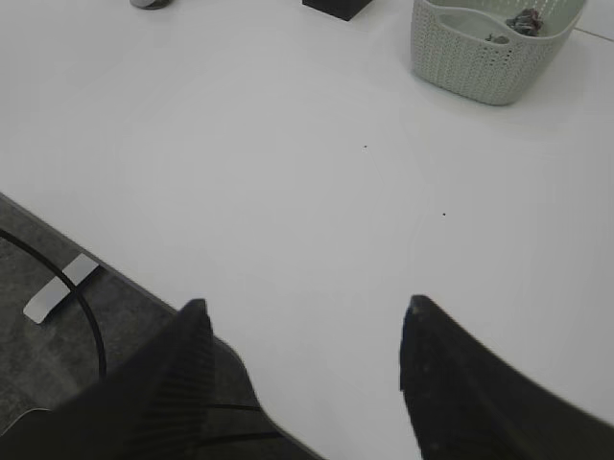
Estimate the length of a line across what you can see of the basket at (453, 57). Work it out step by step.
True span ≈ 13.7 cm
Opposite edges: (412, 52), (556, 52)
Span in the image = 556 - 412 = 144 px
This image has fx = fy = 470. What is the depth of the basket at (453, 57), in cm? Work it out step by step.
Depth = focal length * true span / span in the image = 470 * 13.7 / 144 = 44.7 cm
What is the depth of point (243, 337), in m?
0.337
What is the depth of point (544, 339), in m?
0.344
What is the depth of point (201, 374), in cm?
10.5
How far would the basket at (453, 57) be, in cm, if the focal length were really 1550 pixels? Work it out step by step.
Depth = focal length * true span / span in the image = 1550 * 13.7 / 144 = 147.5 cm
